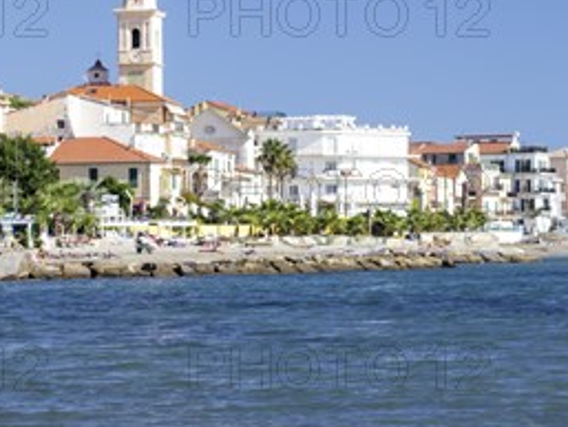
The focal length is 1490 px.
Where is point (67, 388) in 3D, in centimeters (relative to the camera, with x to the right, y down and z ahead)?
(-376, 304, 2621)

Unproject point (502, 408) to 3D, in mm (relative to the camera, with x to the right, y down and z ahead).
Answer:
(3274, 2917, 22067)

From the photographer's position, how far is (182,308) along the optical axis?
55.2 metres

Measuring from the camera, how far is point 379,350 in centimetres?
3480

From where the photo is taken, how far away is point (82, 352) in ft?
113

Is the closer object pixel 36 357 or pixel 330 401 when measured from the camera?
pixel 330 401

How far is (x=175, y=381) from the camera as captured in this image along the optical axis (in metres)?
27.4

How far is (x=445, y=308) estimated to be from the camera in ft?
184

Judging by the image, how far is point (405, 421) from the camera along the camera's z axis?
2058 centimetres

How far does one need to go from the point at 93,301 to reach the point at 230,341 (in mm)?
20562

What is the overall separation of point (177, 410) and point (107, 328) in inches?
838

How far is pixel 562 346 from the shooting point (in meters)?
35.4

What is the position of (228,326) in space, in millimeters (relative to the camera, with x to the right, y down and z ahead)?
(-1676, 3438, 45523)

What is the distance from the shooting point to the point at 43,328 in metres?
43.4

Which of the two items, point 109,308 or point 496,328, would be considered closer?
point 496,328

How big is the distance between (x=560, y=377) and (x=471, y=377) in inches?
64.9

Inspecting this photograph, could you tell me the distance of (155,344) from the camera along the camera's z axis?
37.2 meters

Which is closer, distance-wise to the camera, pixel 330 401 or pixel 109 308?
pixel 330 401

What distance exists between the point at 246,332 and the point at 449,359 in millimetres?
11337

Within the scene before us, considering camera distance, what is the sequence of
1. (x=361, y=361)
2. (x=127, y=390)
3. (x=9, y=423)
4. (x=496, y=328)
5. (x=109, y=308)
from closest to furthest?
(x=9, y=423) < (x=127, y=390) < (x=361, y=361) < (x=496, y=328) < (x=109, y=308)

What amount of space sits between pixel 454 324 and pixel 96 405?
2437 centimetres

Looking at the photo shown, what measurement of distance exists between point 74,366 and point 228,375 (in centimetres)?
404

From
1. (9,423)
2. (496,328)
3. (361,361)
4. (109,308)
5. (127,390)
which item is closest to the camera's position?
(9,423)
